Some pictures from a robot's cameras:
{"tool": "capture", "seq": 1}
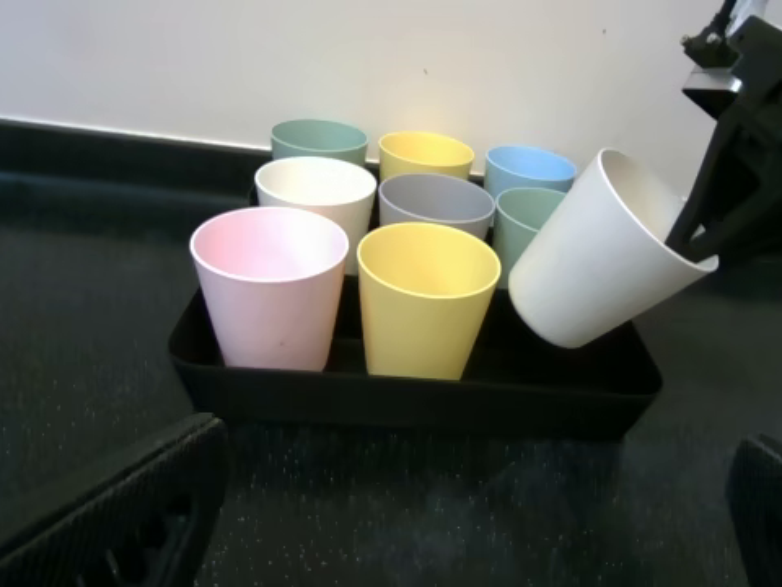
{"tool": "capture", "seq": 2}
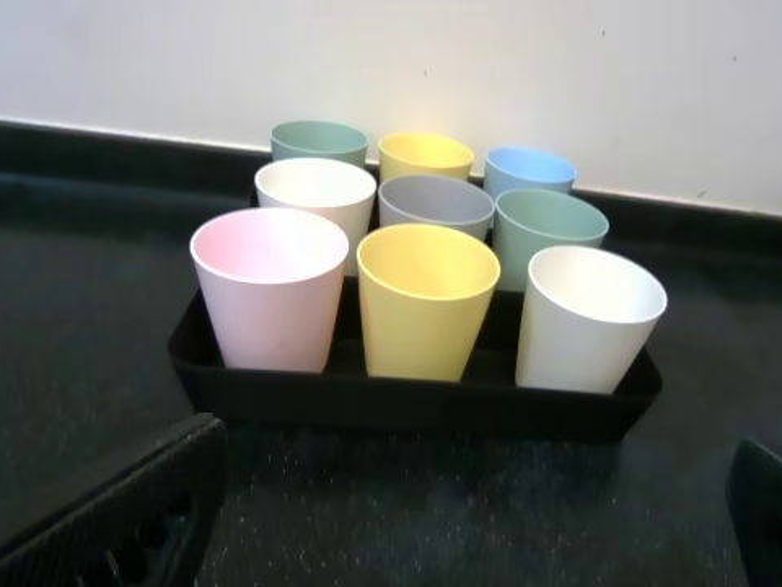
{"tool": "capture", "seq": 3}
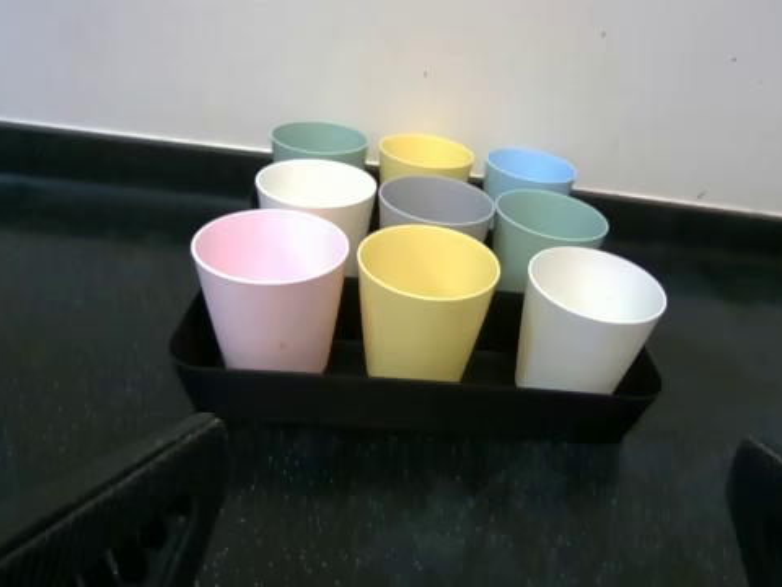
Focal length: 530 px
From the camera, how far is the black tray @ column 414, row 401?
about 26.8 centimetres
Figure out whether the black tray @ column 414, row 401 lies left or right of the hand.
left
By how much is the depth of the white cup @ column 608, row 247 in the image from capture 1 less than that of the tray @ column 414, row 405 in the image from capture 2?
4.8 centimetres
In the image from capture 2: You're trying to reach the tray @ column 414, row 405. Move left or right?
left
